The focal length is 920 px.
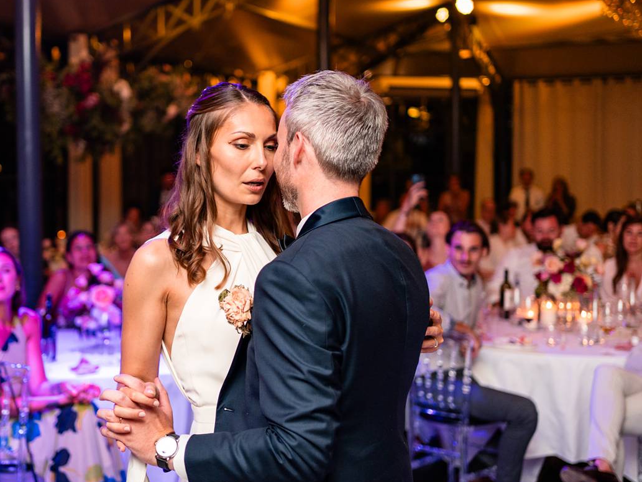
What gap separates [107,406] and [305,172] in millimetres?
2447

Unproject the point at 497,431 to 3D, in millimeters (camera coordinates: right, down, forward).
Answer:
(1045, 1133, 5575)

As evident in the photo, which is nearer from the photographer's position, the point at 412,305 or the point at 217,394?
the point at 412,305

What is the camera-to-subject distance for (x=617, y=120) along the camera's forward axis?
14.7 metres

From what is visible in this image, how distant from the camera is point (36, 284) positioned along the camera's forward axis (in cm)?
500

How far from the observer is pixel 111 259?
715cm

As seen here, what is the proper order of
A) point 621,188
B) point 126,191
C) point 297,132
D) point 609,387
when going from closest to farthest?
1. point 297,132
2. point 609,387
3. point 126,191
4. point 621,188

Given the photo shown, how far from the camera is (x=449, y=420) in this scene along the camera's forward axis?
15.4ft

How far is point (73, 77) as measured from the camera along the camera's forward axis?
6508 millimetres

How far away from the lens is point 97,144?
683cm

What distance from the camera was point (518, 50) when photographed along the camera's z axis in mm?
15268

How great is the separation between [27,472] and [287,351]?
300 centimetres

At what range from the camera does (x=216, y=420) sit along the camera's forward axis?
1.72 meters

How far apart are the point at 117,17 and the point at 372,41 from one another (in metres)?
5.79

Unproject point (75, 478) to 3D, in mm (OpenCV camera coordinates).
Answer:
(-1022, 990, 3807)

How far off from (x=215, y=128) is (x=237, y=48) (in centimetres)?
1103

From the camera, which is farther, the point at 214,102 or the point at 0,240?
the point at 0,240

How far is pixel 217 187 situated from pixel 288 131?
0.59 m

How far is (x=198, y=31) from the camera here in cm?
1159

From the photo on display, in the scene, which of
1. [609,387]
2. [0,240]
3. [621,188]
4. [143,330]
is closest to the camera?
[143,330]

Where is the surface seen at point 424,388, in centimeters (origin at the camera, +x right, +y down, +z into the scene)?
(52, 74, 470)

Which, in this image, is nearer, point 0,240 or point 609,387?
point 609,387

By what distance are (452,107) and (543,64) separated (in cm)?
268
